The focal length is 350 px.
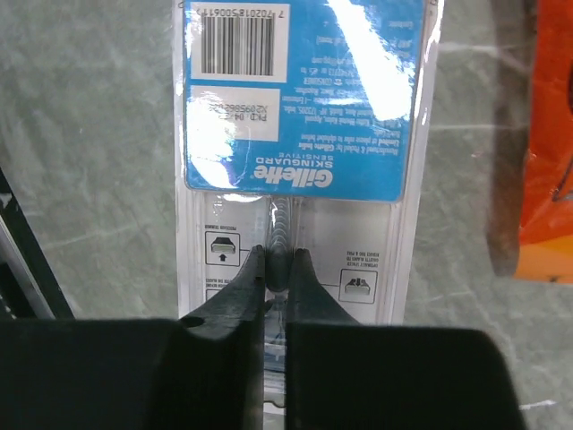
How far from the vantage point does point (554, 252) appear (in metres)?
0.128

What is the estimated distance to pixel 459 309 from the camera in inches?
6.23

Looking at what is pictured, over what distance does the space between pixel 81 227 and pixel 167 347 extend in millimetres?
161

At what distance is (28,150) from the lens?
6.27 inches

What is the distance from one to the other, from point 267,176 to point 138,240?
0.077m

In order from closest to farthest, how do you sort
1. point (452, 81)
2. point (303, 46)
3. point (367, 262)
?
point (303, 46), point (452, 81), point (367, 262)

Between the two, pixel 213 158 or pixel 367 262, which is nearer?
pixel 213 158

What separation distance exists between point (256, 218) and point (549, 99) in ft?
0.376

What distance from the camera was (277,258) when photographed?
131 mm

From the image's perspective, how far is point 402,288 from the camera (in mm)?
158

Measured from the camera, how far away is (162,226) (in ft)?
0.531

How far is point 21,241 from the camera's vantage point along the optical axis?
0.171 metres

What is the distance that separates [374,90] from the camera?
11.8 cm

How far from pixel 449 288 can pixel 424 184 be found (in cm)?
4.8

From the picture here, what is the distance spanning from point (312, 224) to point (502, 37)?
0.103 m

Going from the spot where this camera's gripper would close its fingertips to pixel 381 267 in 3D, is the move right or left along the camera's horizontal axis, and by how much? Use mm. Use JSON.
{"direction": "right", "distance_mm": 45}

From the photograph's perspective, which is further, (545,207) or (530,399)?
(530,399)

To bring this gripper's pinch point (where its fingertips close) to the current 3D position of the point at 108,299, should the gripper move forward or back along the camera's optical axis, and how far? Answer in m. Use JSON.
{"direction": "forward", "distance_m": 0.024}

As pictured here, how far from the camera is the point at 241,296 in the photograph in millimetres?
92

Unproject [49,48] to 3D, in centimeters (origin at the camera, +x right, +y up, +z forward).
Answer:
(-10.4, 7.0, 14.8)

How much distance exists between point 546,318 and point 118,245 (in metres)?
0.199

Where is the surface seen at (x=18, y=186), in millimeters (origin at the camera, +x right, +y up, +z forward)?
(-130, 12, 164)

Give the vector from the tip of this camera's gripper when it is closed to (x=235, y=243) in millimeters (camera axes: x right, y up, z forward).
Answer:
(-21, 5, 11)

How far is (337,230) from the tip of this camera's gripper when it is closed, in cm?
2.7

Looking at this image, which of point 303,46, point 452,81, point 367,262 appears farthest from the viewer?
point 367,262

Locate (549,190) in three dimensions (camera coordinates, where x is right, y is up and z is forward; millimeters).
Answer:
(88, 8, 120)
